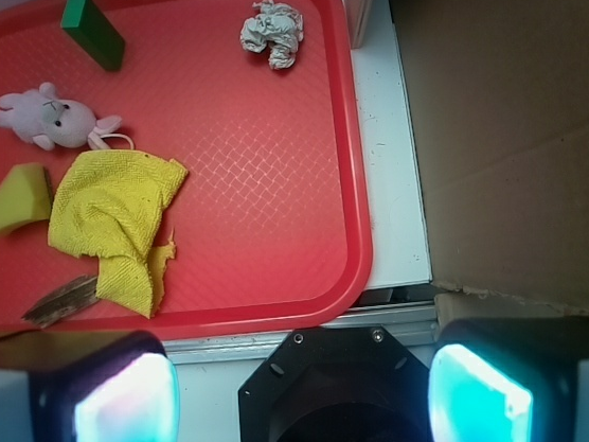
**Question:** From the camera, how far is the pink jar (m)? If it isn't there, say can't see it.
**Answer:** can't see it

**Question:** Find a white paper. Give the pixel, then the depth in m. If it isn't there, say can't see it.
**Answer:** (271, 34), 0.292m

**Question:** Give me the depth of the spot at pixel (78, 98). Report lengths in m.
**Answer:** 0.313

